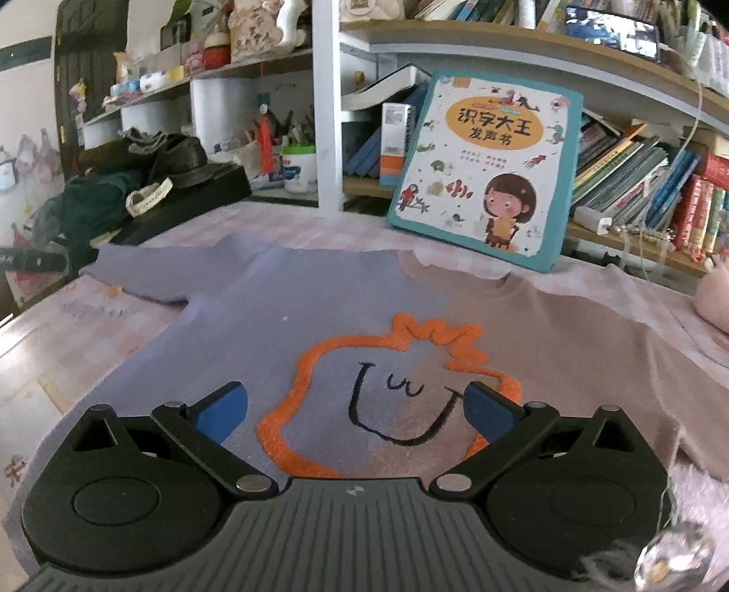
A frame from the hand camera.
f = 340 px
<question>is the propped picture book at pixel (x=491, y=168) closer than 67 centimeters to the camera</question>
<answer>yes</answer>
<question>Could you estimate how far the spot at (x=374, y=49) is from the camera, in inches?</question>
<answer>20.3 inches</answer>
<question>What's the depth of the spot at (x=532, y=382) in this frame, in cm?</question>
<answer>20.6 centimeters</answer>
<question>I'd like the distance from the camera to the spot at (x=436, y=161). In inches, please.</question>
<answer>17.7 inches</answer>
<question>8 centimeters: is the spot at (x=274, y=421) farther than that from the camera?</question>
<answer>yes</answer>
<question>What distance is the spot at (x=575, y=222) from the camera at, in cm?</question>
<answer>43.8 centimeters</answer>
